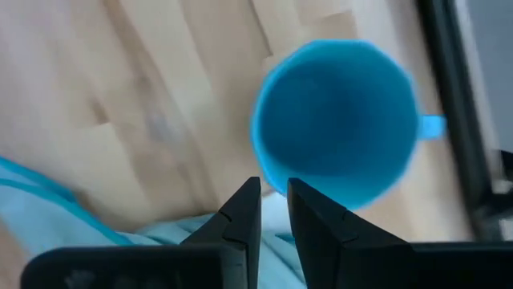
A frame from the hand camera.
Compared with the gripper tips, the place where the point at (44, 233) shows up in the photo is lower.
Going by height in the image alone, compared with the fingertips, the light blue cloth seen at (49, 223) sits lower.
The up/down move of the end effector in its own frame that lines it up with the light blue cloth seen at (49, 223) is 7.6 centimeters down.
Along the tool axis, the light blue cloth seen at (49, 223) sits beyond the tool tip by 7.4 centimeters.
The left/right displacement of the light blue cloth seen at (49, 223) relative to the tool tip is 17.5 centimeters to the left.
